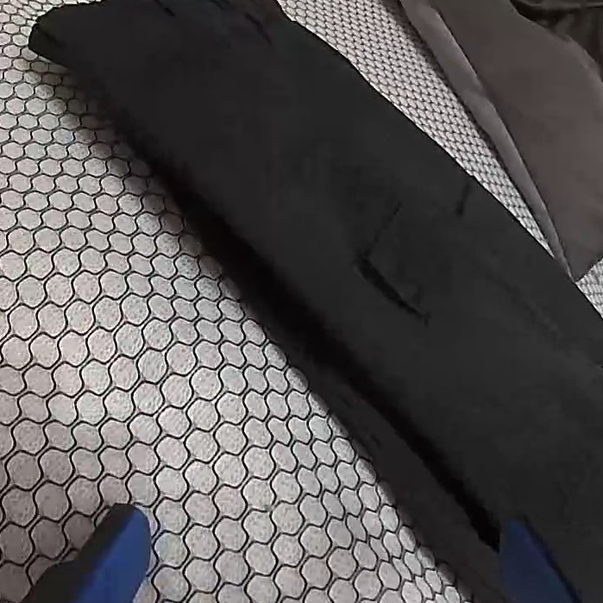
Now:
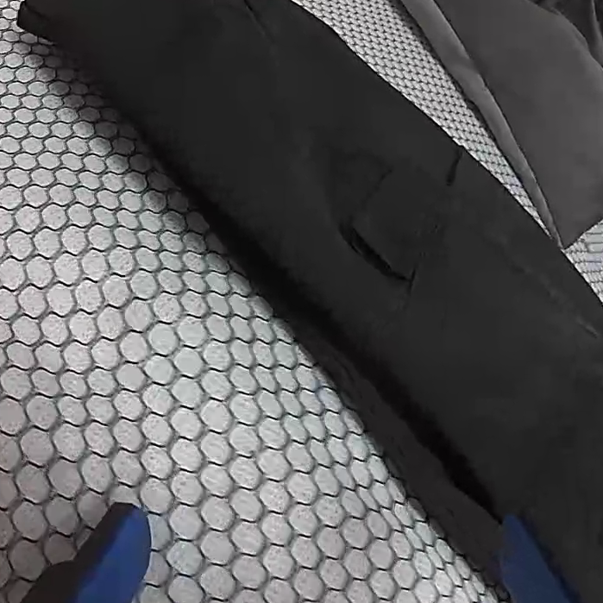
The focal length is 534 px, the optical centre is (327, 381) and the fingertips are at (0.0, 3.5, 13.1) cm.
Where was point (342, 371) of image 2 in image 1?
[350, 398]
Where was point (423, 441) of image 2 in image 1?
[428, 464]
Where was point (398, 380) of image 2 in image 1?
[403, 407]
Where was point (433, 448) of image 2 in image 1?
[435, 472]
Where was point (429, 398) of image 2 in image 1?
[432, 425]
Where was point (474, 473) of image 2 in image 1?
[476, 495]
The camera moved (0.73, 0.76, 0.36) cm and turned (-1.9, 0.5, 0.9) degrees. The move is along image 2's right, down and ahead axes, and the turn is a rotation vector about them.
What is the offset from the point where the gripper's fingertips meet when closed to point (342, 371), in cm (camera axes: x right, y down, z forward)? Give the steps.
Match in image 1: (350, 398)
Lens distortion: small
With the camera's turn undone = (350, 398) rotated by (1.9, -0.5, -0.9) degrees = (345, 380)
Disparity in y = 380 - 371 = 9 px, too small to triangulate
Depth ~ 20.4 cm
Right of the camera = (x - centre x) * depth / focal length = (342 - 327) * 20.4 / 534 = 0.6 cm
Down from the camera = (y - centre y) * depth / focal length = (371 - 381) * 20.4 / 534 = -0.4 cm
From the fingertips = (right, down, depth) - fingertips = (0.6, -0.4, 20.4) - (0.0, 3.5, 13.1) = (0.6, -3.9, 7.3) cm
Is that point where the fingertips would close? no
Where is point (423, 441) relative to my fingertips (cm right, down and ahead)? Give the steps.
Match in image 1: (428, 464)
Lens distortion: too large to triangulate
Depth ~ 21.0 cm
Right of the camera = (x - centre x) * depth / focal length = (423 - 327) * 21.0 / 534 = 3.8 cm
Down from the camera = (y - centre y) * depth / focal length = (441 - 381) * 21.0 / 534 = 2.4 cm
From the fingertips = (right, down, depth) - fingertips = (3.8, 2.4, 21.0) - (0.0, 3.5, 13.1) = (3.8, -1.1, 7.9) cm
Is that point where the fingertips would close? no
